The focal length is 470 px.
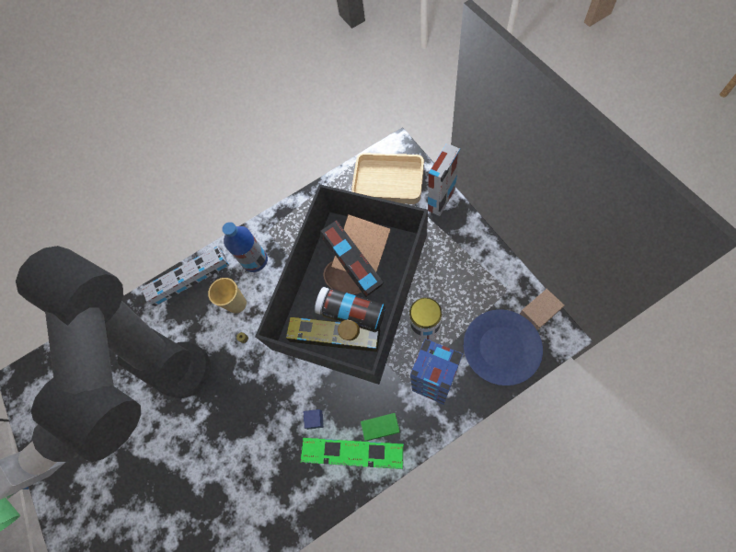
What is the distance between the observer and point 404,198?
115.9 cm

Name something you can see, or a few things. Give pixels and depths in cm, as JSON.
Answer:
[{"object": "box", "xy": [442, 178], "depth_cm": 101.3}, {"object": "cylinder", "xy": [349, 330], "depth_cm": 95.4}, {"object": "can", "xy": [425, 319], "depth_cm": 93.9}, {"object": "block", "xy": [313, 419], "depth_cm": 97.6}]

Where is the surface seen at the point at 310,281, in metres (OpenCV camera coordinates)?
(-0.138, 0.012, 1.128)

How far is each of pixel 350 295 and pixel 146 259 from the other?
51.50 inches

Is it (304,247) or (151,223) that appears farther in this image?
(151,223)

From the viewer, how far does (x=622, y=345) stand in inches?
63.95

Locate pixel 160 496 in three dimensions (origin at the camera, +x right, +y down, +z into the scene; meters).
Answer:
(-0.435, 0.462, 0.983)

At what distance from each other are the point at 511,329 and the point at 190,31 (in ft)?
7.679

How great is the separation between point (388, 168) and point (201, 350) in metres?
0.642

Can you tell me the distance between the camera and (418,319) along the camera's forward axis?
941mm

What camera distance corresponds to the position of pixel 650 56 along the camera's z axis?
6.799 feet

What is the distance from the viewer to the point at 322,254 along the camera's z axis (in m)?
1.151

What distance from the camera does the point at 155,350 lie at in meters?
0.886

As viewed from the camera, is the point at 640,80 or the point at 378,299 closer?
the point at 378,299

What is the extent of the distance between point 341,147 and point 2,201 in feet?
5.193

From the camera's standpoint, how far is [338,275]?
111.2cm

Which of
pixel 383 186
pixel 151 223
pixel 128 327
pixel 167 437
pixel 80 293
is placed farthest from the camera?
pixel 151 223

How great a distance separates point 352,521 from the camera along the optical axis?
150.9 centimetres
